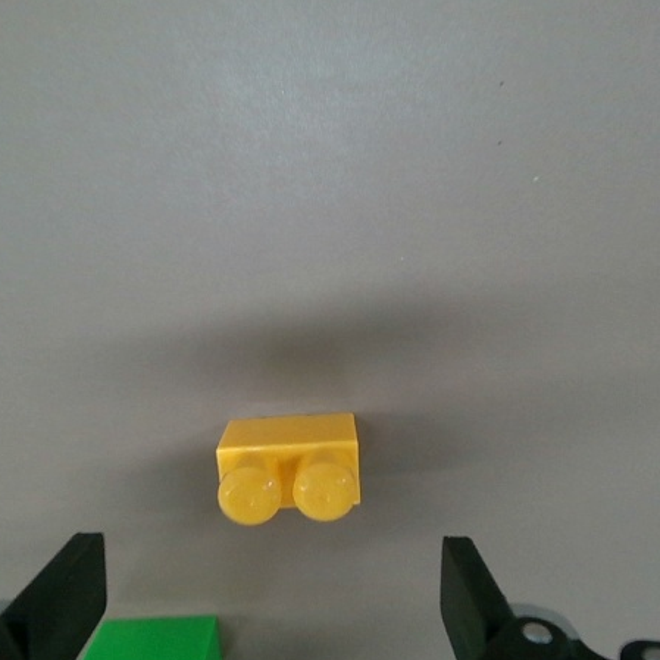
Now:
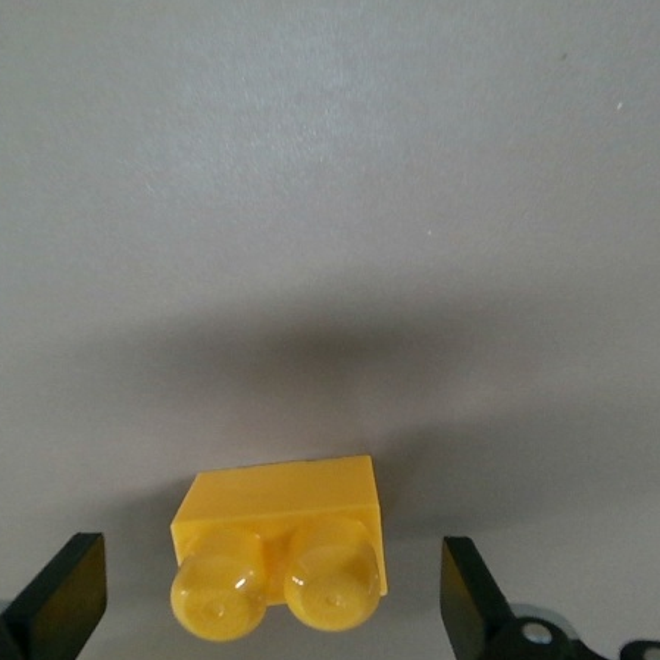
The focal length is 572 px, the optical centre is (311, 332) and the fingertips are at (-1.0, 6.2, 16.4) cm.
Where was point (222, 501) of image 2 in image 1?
[249, 437]
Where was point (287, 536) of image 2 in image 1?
[294, 460]
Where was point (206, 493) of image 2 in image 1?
[237, 432]
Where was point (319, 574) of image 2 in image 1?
[316, 482]
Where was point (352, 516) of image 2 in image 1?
[338, 449]
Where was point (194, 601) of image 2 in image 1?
[234, 496]
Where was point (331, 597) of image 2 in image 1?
[323, 497]
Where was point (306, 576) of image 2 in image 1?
[307, 485]
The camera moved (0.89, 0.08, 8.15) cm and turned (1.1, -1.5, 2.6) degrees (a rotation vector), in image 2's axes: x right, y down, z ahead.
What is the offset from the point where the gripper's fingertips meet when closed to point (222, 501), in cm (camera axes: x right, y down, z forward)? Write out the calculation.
In image 1: (249, 437)
Lens distortion: small
Without the rotation = (249, 437) rotated by (-1.1, 1.5, -2.6) degrees = (269, 450)
Parallax in y = 450 - 501 = -51 px
Pixels from centre = 450 - 332 = 118 px
Depth = (focal length × move down - pixels from centre × move ahead) / parallax = (572 × 0.08 - 118 × 8.15) / (-51) = (45.76 - 961.7) / (-51) = -915.94 / (-51) = 18.0 cm
Right of the camera = (x - centre x) × depth / focal length = (222 - 311) × 18.0 / 572 = -2.8 cm
Down from the camera = (y - centre y) × depth / focal length = (501 - 332) × 18.0 / 572 = 5.3 cm
From the fingertips = (right, down, depth) - fingertips = (-2.8, 5.3, 18.0) - (-1.0, 6.2, 16.4) = (-1.8, -0.9, 1.6) cm
If I closed now, would that point be between the fingertips? no
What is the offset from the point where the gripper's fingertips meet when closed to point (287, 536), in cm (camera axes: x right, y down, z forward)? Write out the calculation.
In image 1: (294, 460)
Lens distortion: small
Without the rotation = (294, 460) rotated by (-1.1, 1.5, -2.6) degrees = (315, 472)
Parallax in y = 472 - 536 = -64 px
Pixels from centre = 472 - 332 = 140 px
Depth = (focal length × move down - pixels from centre × move ahead) / parallax = (572 × 0.08 - 140 × 8.15) / (-64) = (45.76 - 1141) / (-64) = -1095.24 / (-64) = 17.1 cm
Right of the camera = (x - centre x) × depth / focal length = (287 - 311) × 17.1 / 572 = -0.7 cm
Down from the camera = (y - centre y) × depth / focal length = (536 - 332) × 17.1 / 572 = 6.1 cm
From the fingertips = (right, down, depth) - fingertips = (-0.7, 6.1, 17.1) - (-1.0, 6.2, 16.4) = (0.3, -0.1, 0.7) cm
If I closed now, would that point be between the fingertips? maybe
